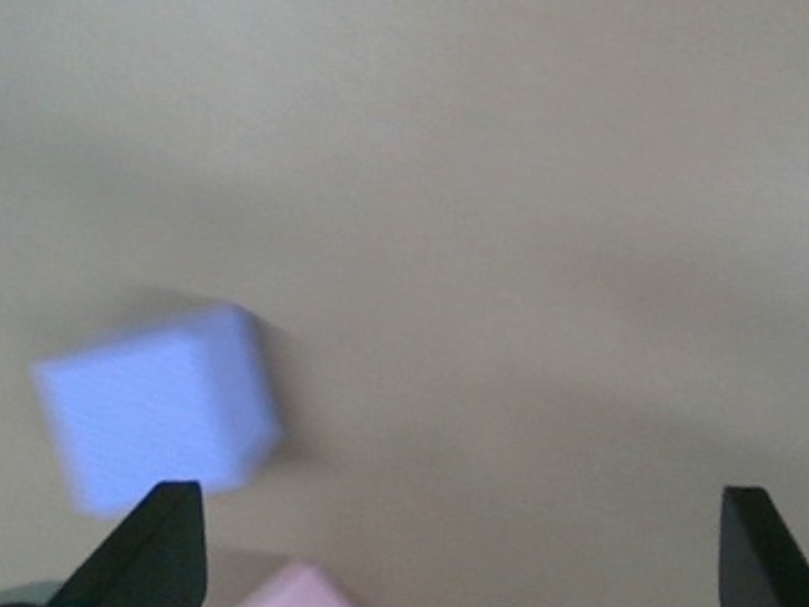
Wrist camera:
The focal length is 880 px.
- Forward gap along the approach axis between gripper tips and the blue block at column 155, row 404? Give it in cm.
= 16.6
- side-to-side offset of the blue block at column 155, row 404 from fingertips
Give it in cm. Positive means right.
= -12.8
